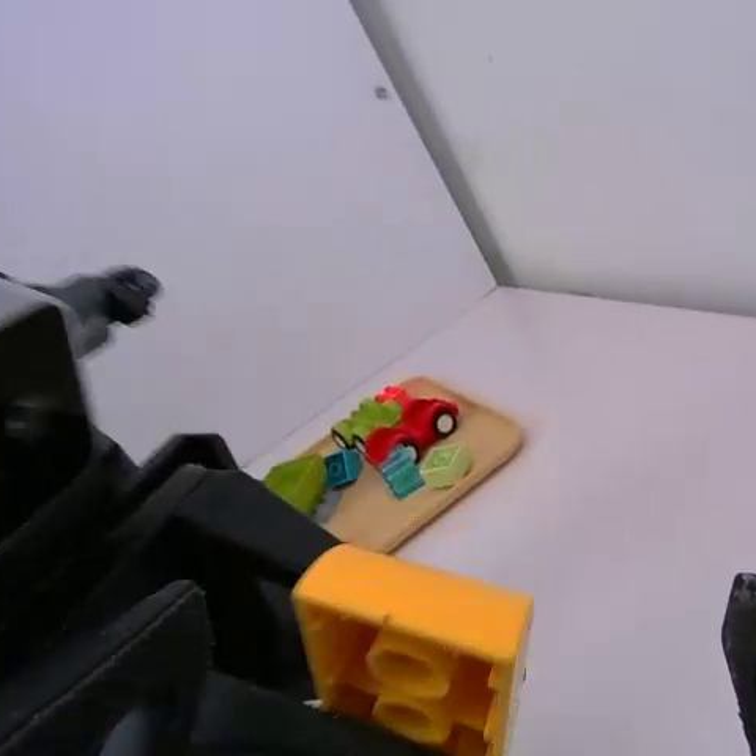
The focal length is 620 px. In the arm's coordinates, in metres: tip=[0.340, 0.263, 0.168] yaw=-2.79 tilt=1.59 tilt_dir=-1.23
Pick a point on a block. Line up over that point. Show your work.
Block: at (415, 649)
Going straight down, the gripper lands at: (464, 611)
Offset right in the picture ≈ -0.006 m
Offset up in the picture ≈ -0.010 m
Picture right, in the arm's axes = (cos(yaw), sin(yaw)) = (cos(-2.79), sin(-2.79)) = (-0.939, -0.344)
Picture up, in the arm's axes = (-sin(yaw), cos(yaw)) = (0.344, -0.939)
Move = offset right × picture right + offset up × picture up = -0.006 × (-0.939, -0.344) + (-0.010) × (0.344, -0.939) = (0.002, 0.011) m
Target = tip + move = (0.340, 0.263) + (0.002, 0.011) = (0.342, 0.274) m
Length of the move = √(0.002² + 0.011²) = 0.011 m
Lined up before the move (within 0.02 m)? 0.011 < 0.02, so yes
